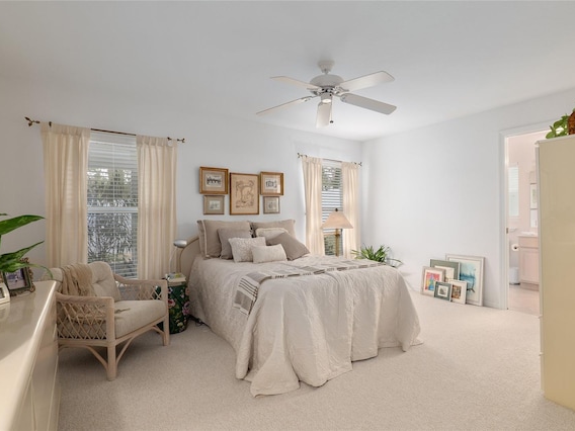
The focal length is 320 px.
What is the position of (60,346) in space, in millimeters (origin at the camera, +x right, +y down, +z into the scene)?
(-1786, 1032, 2598)

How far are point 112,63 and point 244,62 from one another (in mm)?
1178

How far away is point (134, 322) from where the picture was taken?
273cm

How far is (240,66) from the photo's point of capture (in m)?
2.96

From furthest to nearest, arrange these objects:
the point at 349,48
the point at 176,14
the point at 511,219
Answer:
the point at 511,219 → the point at 349,48 → the point at 176,14

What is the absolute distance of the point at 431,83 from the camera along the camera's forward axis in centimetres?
334

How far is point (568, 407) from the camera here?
2.05m

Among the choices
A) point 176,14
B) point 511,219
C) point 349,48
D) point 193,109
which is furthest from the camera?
point 511,219

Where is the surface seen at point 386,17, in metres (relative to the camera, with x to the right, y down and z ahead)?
(0.69, -1.38, 2.23)

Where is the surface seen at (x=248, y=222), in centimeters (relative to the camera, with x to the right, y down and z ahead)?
(-53, 9, 442)

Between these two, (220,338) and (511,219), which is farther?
(511,219)

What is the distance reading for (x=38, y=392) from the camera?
1.21 metres

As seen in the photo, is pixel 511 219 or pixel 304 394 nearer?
pixel 304 394

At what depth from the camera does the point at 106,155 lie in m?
3.75

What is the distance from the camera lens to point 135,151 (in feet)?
12.7

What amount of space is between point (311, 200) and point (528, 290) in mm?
3868

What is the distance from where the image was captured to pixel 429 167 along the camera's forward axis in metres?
5.01

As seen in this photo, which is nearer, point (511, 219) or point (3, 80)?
point (3, 80)

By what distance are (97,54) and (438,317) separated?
4.44 m

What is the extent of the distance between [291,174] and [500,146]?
2.93 metres

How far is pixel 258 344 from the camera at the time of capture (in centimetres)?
247

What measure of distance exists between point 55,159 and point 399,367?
151 inches

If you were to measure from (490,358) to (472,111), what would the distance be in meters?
3.18
